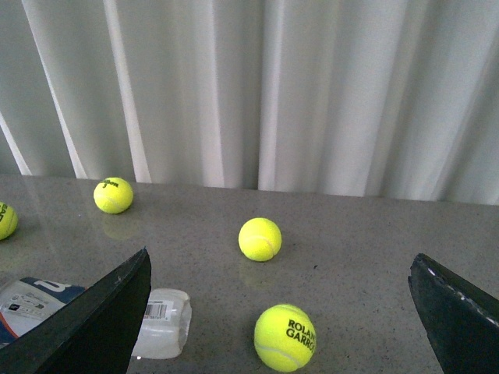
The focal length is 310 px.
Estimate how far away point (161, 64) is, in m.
0.574
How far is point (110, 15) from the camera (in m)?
0.504
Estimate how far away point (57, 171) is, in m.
0.738
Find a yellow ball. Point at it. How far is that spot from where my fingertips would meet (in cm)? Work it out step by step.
Where the fingertips would meet: pixel (274, 260), depth ≈ 10.0 cm
Yellow ball: pixel (284, 331), depth ≈ 32.0 cm
Forward = object depth − fingertip depth = 32.0 − 10.0 = 22.0 cm
Right of the fingertips ≈ 2.8 cm
Down from the fingertips ≈ 12.3 cm
Straight-line distance = √(forward² + right² + down²) = √(22.0² + 2.8² + 12.3²) = 25.4 cm
